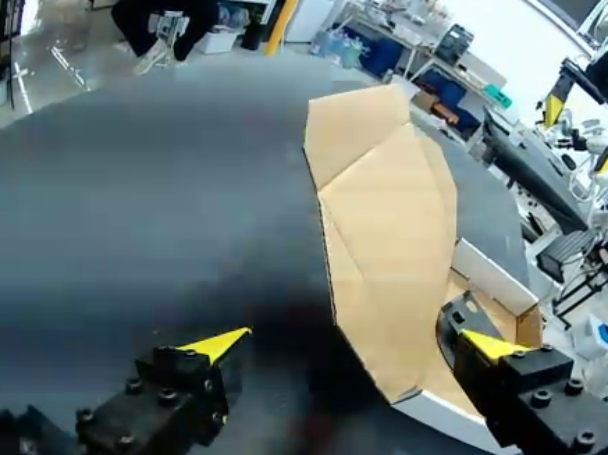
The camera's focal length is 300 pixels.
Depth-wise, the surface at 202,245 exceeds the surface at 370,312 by 3.9 inches.
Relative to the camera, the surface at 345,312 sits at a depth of 4.4 inches.
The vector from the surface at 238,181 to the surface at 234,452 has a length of 9.3 inches.
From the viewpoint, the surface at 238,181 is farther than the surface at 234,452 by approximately 6.1 inches.
